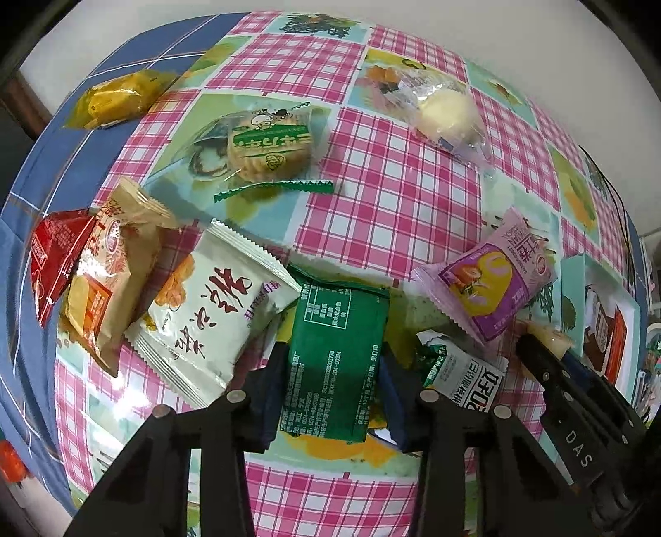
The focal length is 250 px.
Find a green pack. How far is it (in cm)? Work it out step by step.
Location: (341, 317)
Opposite edges: (290, 349), (377, 362)
Apparent size = sqrt((377 - 290)**2 + (362 - 349)**2) = 88 px
Physical size ~ 3.8 cm
Depth = focal length * physical size / apparent size = 250 * 3.8 / 88 = 10.8 cm
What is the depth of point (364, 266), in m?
0.143
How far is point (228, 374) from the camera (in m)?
0.111
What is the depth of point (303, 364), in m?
0.101
